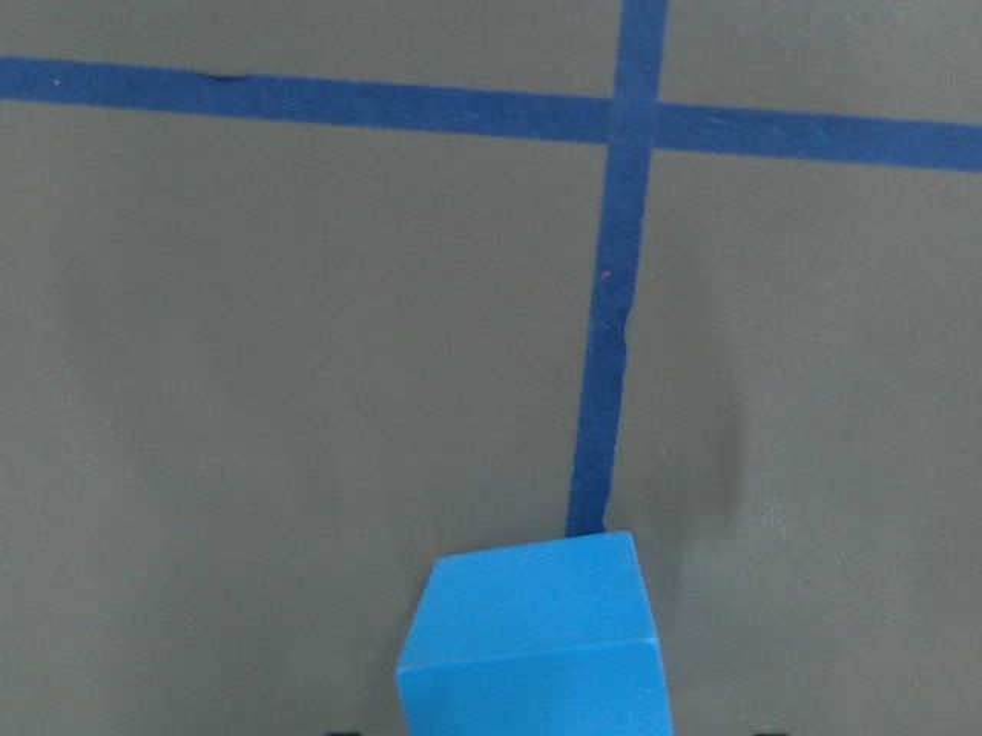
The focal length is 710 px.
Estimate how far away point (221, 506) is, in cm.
18.1
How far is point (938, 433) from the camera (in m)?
0.17
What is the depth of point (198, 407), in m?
0.18
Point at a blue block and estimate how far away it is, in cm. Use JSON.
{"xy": [533, 640], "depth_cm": 13.1}
